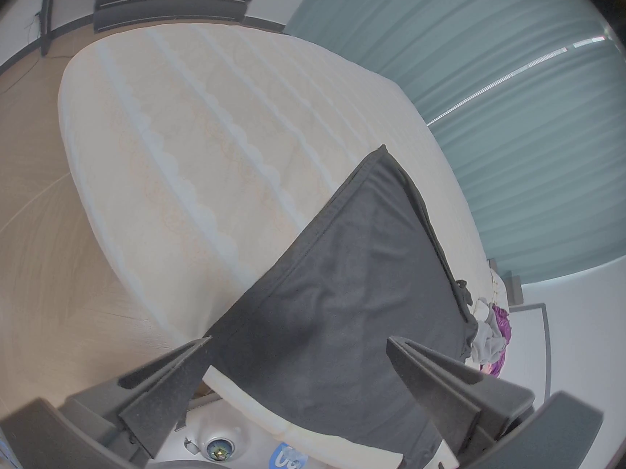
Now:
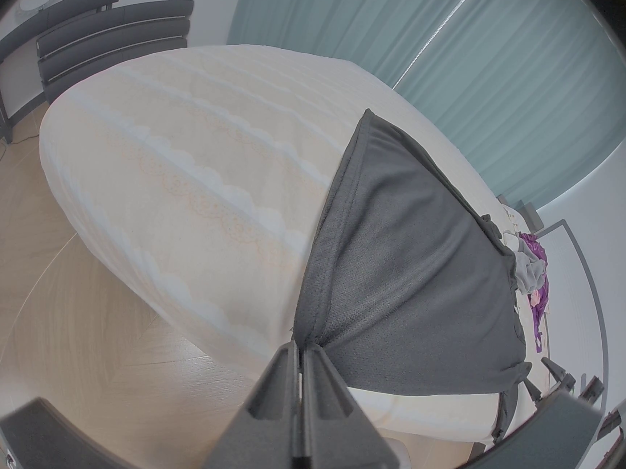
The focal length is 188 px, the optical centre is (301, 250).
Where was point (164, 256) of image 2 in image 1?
[131, 254]
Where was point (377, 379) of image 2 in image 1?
[276, 403]
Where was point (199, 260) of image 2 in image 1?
[156, 268]
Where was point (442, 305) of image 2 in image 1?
[366, 360]
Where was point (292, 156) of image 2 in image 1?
[273, 185]
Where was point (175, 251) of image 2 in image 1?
[139, 253]
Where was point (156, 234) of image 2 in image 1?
[128, 234]
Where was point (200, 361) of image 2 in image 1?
[154, 325]
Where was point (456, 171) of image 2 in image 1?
[453, 227]
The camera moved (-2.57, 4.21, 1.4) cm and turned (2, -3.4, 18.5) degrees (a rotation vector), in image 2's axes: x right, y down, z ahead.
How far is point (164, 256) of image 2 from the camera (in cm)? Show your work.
Same point in image 1: (131, 254)
Lens distortion: too large to triangulate
Depth ≈ 10.2 cm
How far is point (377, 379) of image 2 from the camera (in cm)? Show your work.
Same point in image 1: (276, 403)
Lens distortion: too large to triangulate
Depth ≈ 11.6 cm
